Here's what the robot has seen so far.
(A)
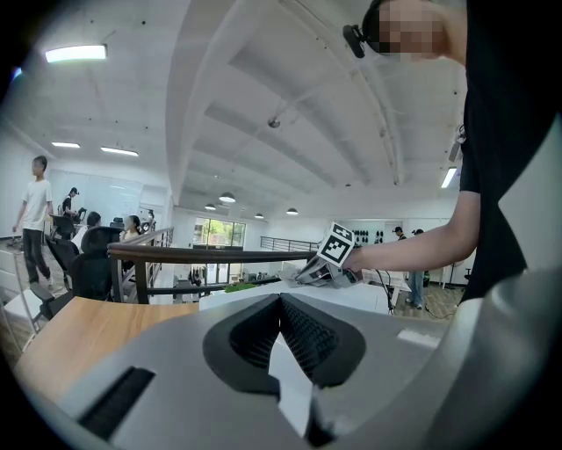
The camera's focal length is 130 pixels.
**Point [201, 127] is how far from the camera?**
2.60 m

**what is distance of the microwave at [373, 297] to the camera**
0.33 m

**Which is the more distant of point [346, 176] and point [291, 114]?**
point [346, 176]

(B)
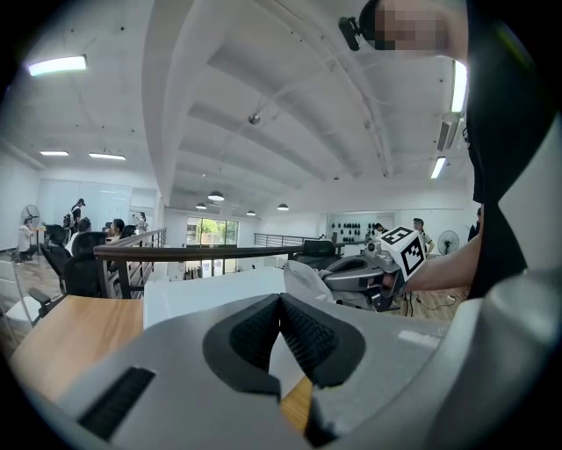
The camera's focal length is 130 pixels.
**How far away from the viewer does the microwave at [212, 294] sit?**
0.30 m

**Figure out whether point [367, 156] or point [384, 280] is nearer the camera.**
point [384, 280]

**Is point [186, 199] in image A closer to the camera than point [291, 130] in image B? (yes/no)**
no

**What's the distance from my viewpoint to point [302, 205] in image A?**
6.30 m

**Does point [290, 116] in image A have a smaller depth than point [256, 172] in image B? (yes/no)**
yes

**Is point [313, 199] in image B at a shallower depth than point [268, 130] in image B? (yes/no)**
no

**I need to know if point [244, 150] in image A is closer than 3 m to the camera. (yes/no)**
no

